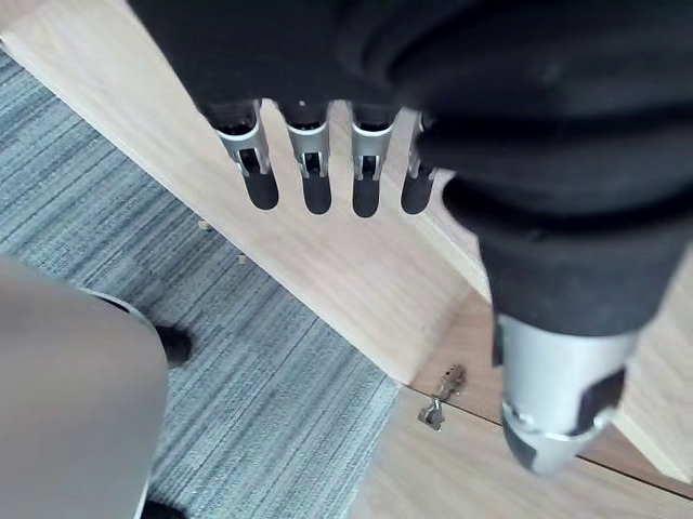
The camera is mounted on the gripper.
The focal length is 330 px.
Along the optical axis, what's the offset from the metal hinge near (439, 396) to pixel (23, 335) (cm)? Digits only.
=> -35.5
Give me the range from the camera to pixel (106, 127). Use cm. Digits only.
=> 49.5
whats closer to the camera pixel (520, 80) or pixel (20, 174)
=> pixel (520, 80)
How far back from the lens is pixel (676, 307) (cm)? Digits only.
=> 22.9
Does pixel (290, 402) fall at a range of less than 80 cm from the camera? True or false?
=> True.
